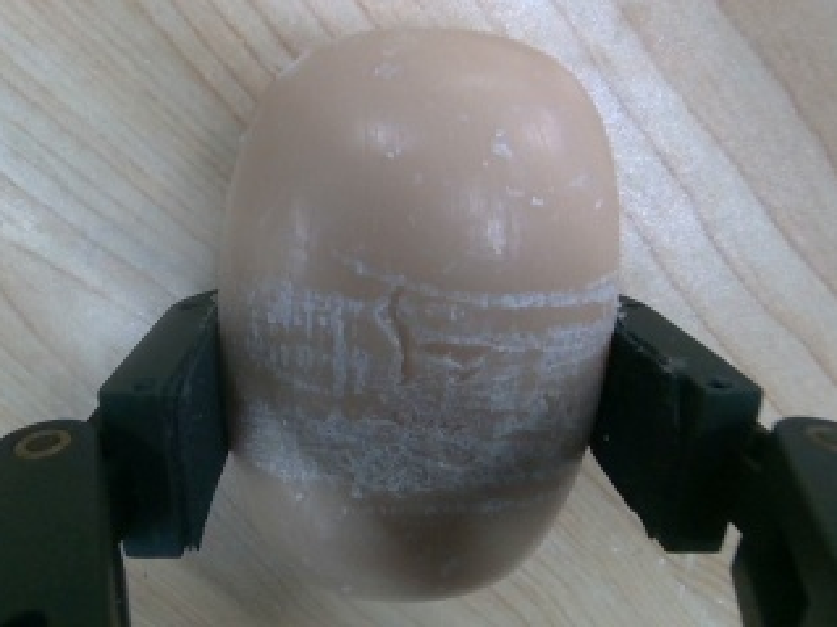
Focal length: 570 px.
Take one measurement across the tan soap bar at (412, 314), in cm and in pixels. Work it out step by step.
Physical size ≈ 5.3 cm
Opposite edges: (219, 314), (615, 314)
Apparent size = 615 - 219 = 396 px
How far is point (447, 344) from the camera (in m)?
0.068
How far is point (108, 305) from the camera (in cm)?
10.0
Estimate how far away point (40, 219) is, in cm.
9.5
